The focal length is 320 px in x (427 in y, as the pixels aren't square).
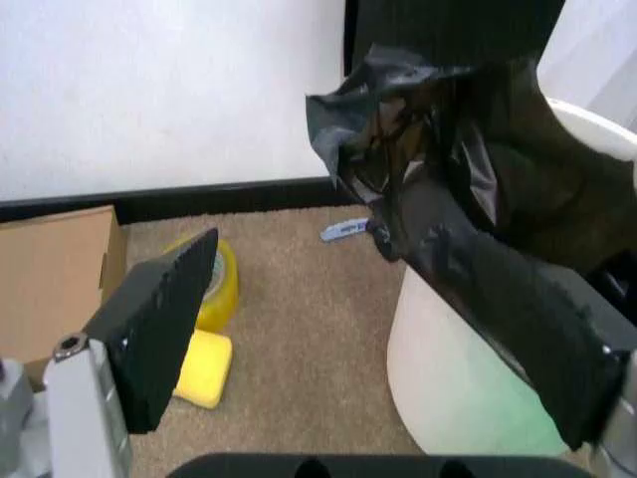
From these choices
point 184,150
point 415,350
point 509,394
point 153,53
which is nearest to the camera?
point 509,394

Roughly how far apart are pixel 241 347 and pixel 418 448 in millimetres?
260

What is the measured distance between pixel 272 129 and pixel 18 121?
35.7 cm

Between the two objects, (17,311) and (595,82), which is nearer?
(17,311)

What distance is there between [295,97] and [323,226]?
0.183 m

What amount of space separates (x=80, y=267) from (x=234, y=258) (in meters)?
0.211

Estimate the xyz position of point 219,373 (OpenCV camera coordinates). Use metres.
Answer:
(-0.130, 0.129, 0.416)

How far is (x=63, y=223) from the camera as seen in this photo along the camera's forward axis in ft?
1.564

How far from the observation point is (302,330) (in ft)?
1.598

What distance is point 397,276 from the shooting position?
0.553 m

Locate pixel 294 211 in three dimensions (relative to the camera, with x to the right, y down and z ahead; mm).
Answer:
(-47, -43, 609)

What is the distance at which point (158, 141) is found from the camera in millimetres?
500

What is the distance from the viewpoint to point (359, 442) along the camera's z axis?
411mm

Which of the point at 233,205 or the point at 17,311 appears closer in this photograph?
the point at 17,311

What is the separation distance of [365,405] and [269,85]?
1.229 feet

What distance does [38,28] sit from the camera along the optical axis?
1.271 feet

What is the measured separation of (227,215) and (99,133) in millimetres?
216

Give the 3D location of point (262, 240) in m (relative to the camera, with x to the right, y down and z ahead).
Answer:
(-0.101, -0.002, 0.568)

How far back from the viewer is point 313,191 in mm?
601

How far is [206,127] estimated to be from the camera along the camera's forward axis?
1.649 feet

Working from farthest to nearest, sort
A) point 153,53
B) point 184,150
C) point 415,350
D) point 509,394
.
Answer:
1. point 184,150
2. point 153,53
3. point 415,350
4. point 509,394

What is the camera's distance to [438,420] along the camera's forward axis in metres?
0.353

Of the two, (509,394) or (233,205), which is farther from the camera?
(233,205)
